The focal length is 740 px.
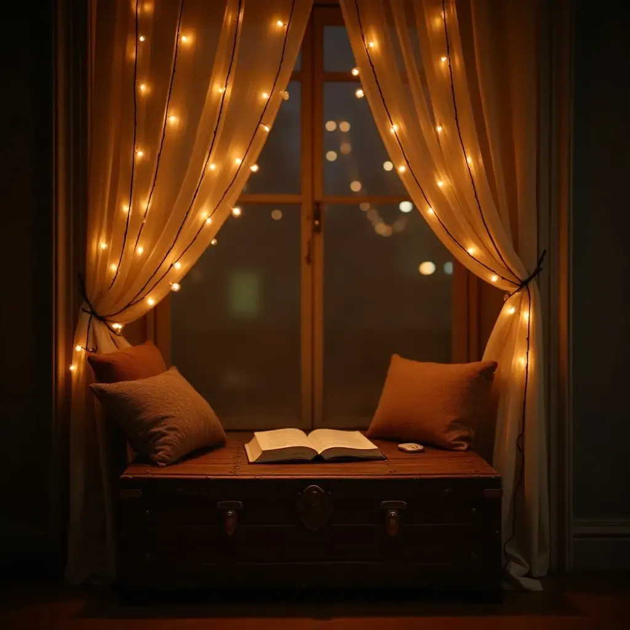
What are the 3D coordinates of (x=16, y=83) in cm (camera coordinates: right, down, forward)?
(-116, -90, 287)

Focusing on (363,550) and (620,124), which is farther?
(620,124)

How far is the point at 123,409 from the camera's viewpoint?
2.52m

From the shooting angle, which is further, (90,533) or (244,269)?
(244,269)

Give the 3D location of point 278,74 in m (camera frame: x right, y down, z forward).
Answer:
(-0.14, -0.90, 2.76)

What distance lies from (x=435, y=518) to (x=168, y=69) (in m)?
1.89

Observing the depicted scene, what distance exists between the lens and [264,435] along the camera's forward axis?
9.27 feet

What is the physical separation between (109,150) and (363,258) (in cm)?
119

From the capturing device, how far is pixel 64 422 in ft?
9.11

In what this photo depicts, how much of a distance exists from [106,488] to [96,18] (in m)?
1.74

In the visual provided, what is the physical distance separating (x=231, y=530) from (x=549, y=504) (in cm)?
125

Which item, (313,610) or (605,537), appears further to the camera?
(605,537)

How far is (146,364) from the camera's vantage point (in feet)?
9.11

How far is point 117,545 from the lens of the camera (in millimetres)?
2441

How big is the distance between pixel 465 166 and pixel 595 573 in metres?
1.63

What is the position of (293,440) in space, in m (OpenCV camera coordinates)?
(-0.08, 0.46, 2.68)

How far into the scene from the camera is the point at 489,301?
3129 millimetres

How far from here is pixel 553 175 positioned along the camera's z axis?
284 cm

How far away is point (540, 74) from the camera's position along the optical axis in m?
2.81

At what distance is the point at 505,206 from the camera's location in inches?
110

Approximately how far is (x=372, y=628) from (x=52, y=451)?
1339 millimetres
